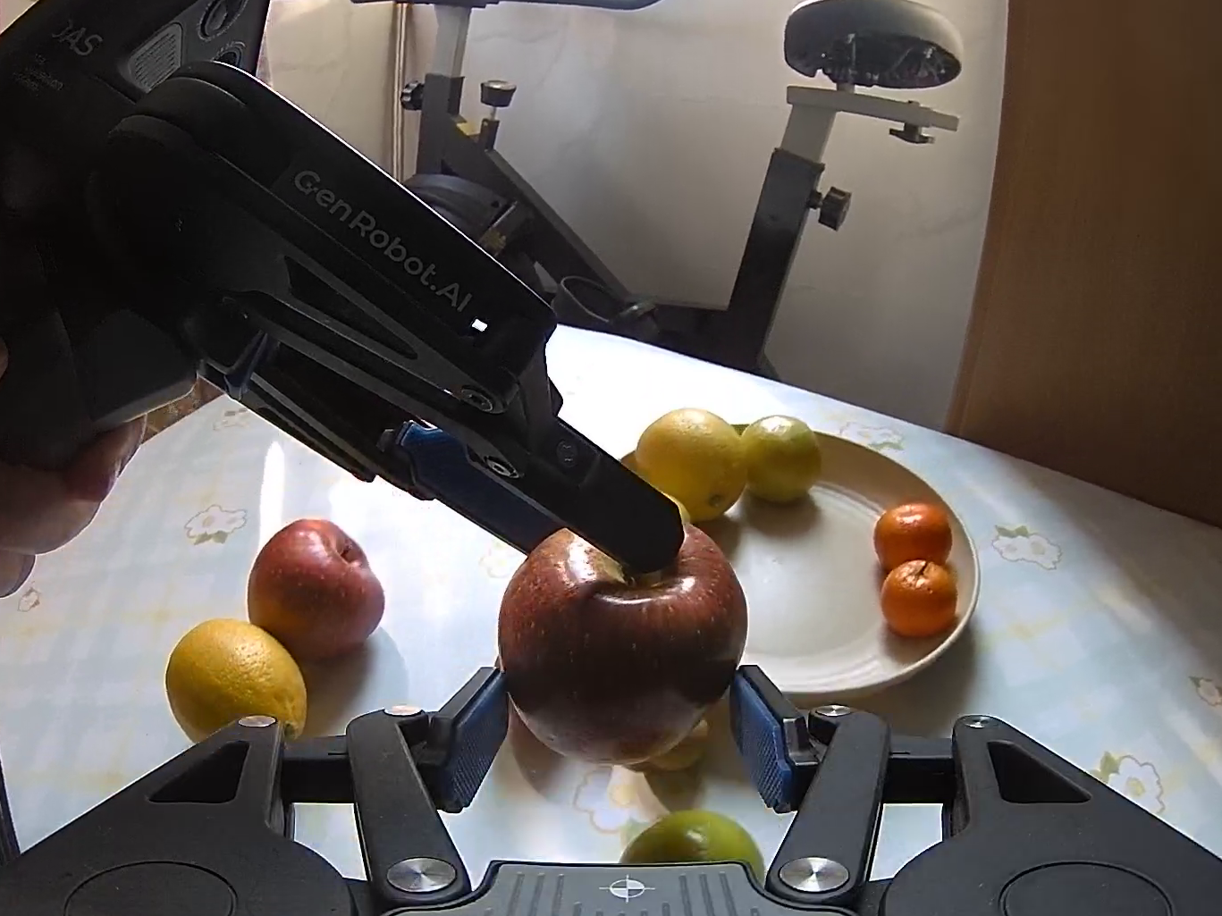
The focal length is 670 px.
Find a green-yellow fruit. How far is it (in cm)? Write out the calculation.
Location: (781, 449)
Endpoints: (777, 416), (787, 501)
Size in the image = √((787 − 777)² + (501 − 416)²) = 86 px
Physical size ≈ 4.7 cm
Distance = focal length × physical size ÷ size in the image = 670 × 4.7 ÷ 86 = 36.6 cm
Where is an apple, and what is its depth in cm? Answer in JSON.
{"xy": [612, 666], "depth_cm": 12.6}
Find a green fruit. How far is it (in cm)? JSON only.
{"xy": [686, 836], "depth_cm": 18.1}
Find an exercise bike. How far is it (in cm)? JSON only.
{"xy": [865, 41], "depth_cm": 51.0}
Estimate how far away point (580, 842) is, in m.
0.22
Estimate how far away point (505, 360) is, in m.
0.11
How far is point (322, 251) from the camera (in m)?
0.09
